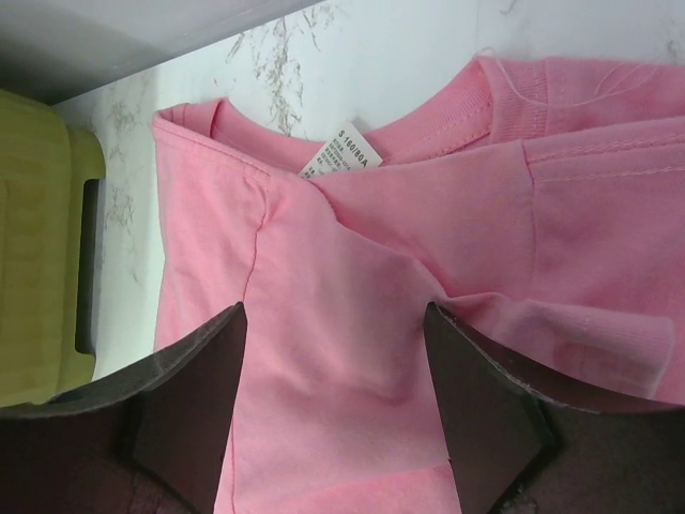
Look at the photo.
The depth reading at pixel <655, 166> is 11.7 cm.
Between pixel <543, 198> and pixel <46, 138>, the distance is 31.2 cm.
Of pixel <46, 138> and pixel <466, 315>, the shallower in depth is pixel <466, 315>.
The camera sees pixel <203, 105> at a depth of 23.5 cm.
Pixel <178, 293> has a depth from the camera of 24.3 cm.
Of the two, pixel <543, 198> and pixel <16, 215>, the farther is pixel <16, 215>.
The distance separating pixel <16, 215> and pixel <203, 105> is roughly 14.4 cm.
